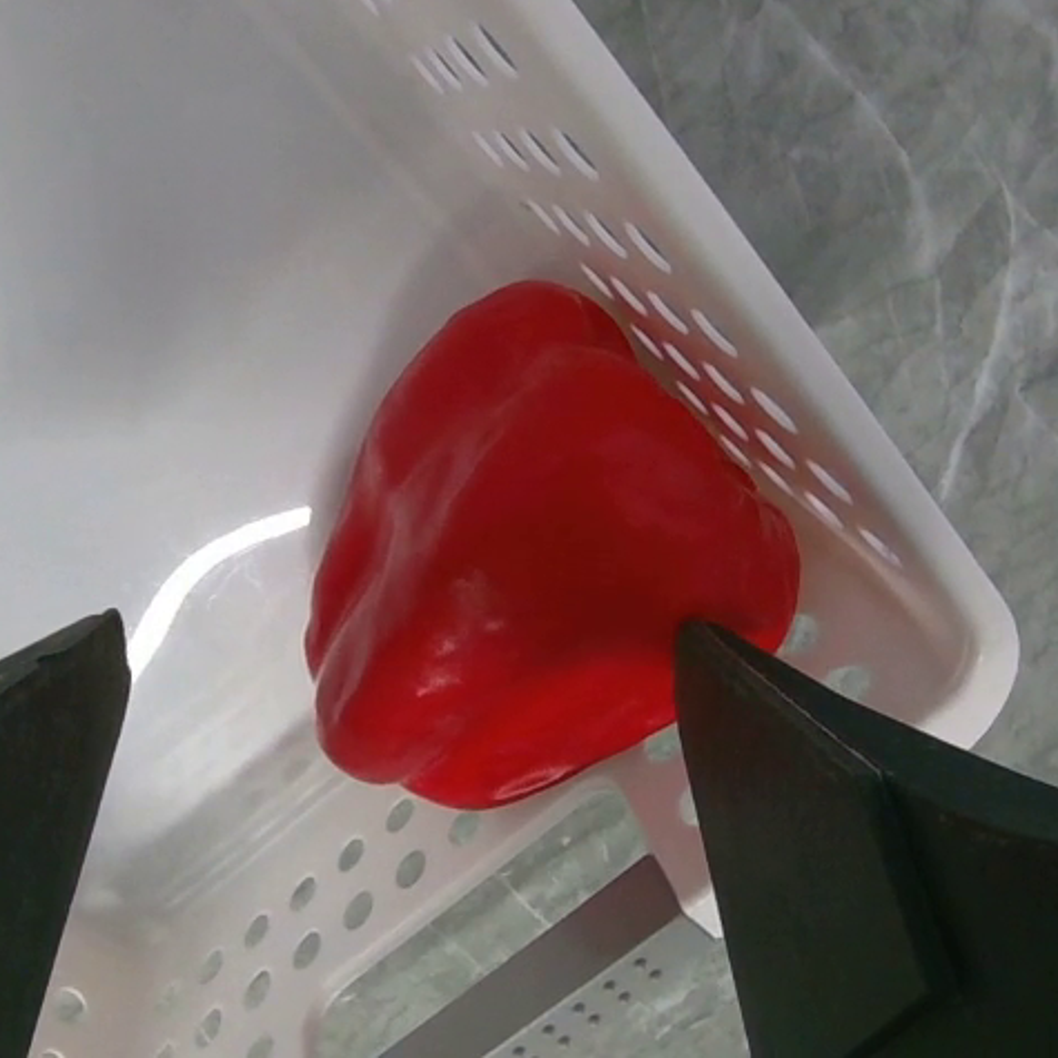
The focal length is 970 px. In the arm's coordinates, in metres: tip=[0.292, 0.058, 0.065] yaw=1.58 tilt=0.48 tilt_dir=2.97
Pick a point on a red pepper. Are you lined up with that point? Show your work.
Red pepper: at (555, 524)
Going straight down, the gripper lands at: (401, 640)
Offset right in the image ≈ 0.022 m
Offset up in the image ≈ 0.021 m
Image right, in the arm's axes = (cos(yaw), sin(yaw)) = (cos(1.58), sin(1.58)) = (-0.009, 1.000)
Image up, in the arm's axes = (-sin(yaw), cos(yaw)) = (-1.000, -0.009)
Move = offset right * image right + offset up * image up = 0.022 * (-0.009, 1.000) + 0.021 * (-1.000, -0.009) = (-0.021, 0.022) m
New position = tip + move = (0.292, 0.058) + (-0.021, 0.022) = (0.271, 0.080) m
Distance to move = sqrt((-0.021)^2 + 0.022^2) = 0.030 m
Lined up (within 0.02 m)? 0.030 >= 0.02, so no
